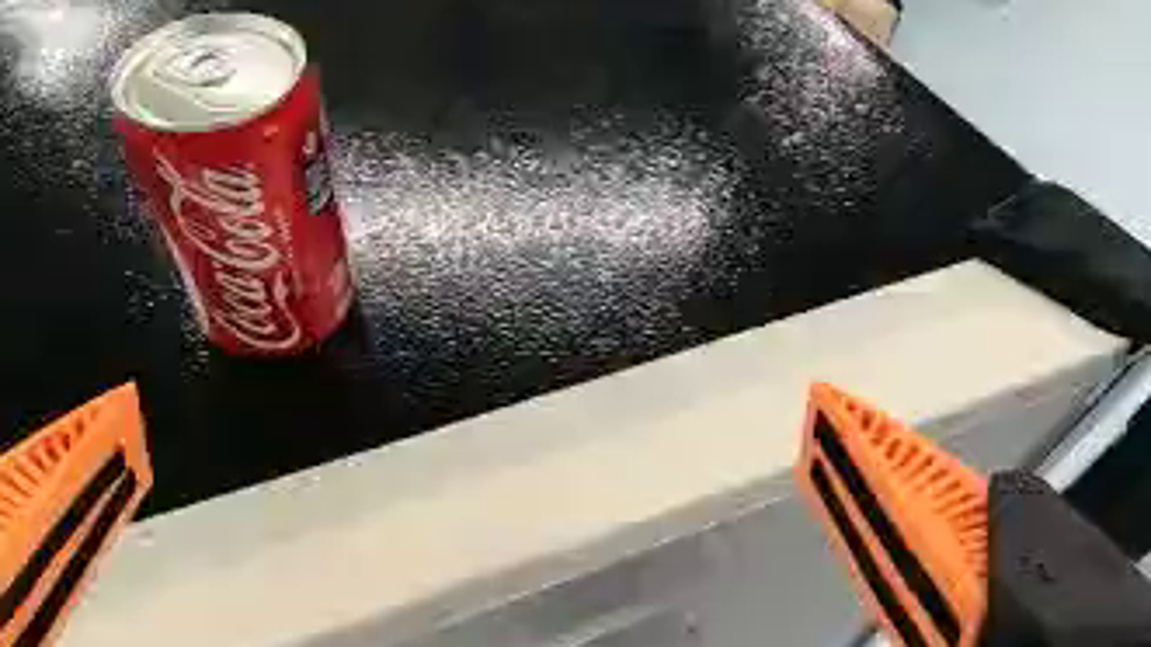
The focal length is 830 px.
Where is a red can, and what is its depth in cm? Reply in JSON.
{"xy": [217, 99], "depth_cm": 22.3}
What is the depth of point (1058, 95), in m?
1.659
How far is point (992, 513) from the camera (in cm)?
12.9
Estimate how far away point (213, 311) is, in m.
0.269
